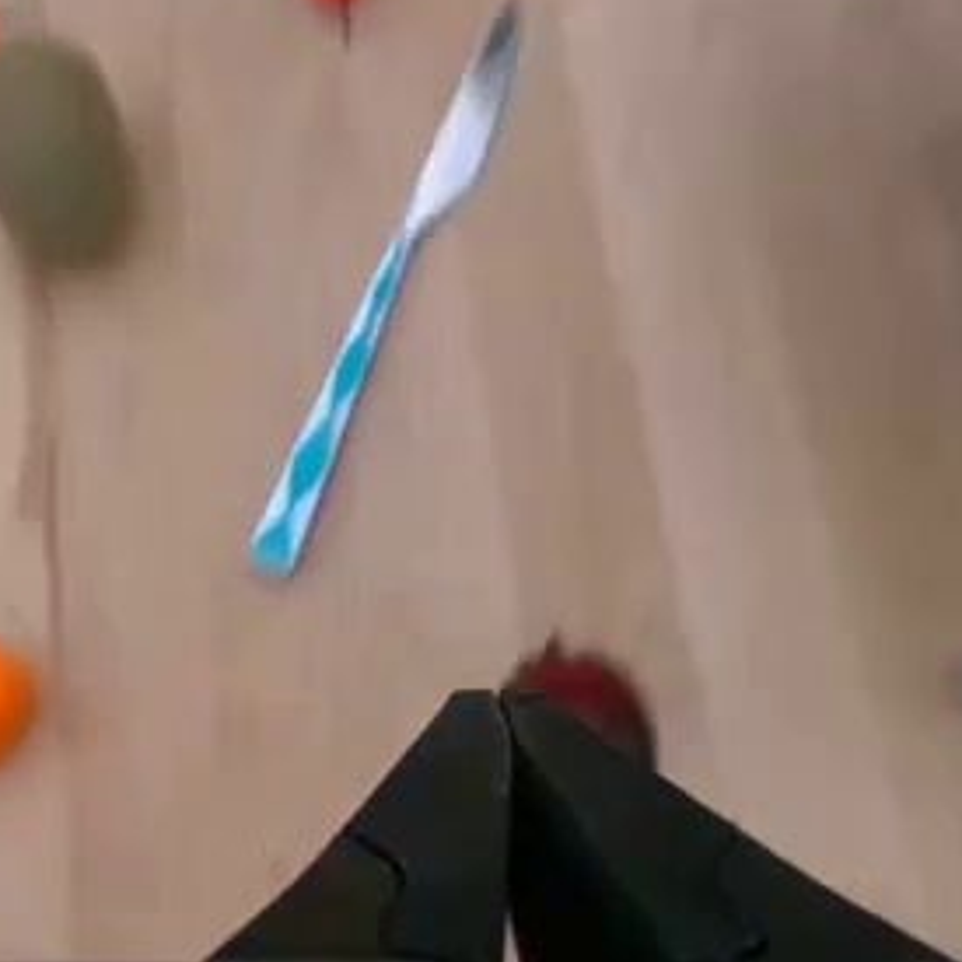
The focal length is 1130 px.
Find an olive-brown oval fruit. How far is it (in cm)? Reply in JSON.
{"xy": [40, 103], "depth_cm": 35.4}
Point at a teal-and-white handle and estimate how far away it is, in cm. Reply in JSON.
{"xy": [281, 536], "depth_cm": 34.1}
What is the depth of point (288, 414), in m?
0.36
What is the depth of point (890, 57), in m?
0.39
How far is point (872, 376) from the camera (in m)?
0.35
